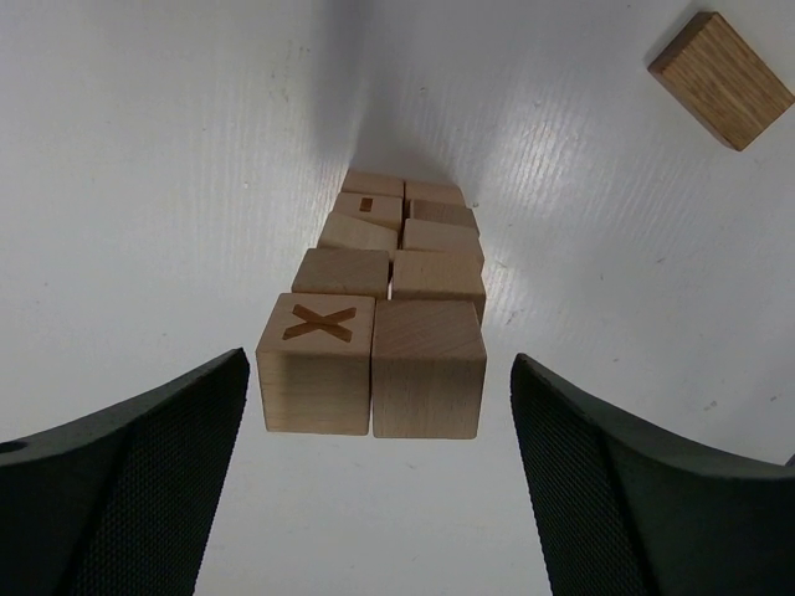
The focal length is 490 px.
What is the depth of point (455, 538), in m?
0.41
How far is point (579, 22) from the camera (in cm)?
21.5
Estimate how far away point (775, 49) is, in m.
0.22
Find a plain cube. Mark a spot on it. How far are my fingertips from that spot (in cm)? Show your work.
Where the fingertips would meet: at (376, 359), depth ≈ 14.9 cm
Plain cube: at (427, 369), depth ≈ 12.9 cm
Ahead = object depth - fingertip depth = 12.9 - 14.9 = -2.0 cm
Right of the fingertips ≈ 1.4 cm
Down from the fingertips ≈ 0.0 cm
Total distance = √(ahead² + right² + down²) = √((-2.0)² + 1.4² + 0.0²) = 2.4 cm
